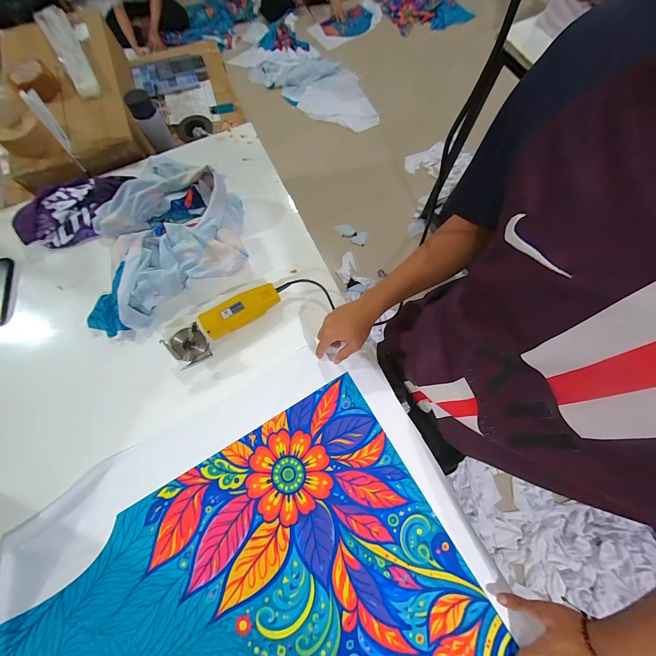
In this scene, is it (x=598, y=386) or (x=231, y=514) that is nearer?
(x=598, y=386)

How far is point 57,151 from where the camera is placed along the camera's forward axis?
0.73 m

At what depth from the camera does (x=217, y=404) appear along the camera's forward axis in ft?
1.92

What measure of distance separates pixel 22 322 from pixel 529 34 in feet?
4.97

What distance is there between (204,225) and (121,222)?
0.20 meters

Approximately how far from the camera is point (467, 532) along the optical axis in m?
0.52

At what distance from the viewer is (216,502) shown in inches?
20.45

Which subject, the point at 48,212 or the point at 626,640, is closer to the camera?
the point at 626,640

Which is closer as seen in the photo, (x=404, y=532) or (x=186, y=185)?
(x=404, y=532)

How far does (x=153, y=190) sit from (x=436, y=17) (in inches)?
91.05

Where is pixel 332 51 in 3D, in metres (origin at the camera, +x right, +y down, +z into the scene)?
(0.032, -1.834, 1.870)

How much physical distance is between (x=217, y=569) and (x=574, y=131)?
72.1cm

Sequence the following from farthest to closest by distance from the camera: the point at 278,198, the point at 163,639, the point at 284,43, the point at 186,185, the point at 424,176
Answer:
the point at 284,43 > the point at 424,176 > the point at 278,198 > the point at 186,185 > the point at 163,639

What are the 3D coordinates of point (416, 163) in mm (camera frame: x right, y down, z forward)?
(529, -983, 1685)

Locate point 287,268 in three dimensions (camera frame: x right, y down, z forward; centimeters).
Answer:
(-9.5, -14.2, 66.9)

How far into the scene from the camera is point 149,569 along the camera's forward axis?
1.605 feet

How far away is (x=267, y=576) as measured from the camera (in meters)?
0.48

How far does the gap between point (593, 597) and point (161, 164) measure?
205.5 centimetres

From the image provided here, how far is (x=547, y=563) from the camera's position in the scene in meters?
1.12

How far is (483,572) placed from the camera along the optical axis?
489 mm

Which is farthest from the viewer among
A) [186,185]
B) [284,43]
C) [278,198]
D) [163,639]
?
[284,43]

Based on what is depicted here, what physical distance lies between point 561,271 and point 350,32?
2482 mm

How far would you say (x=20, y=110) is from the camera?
27.58 inches
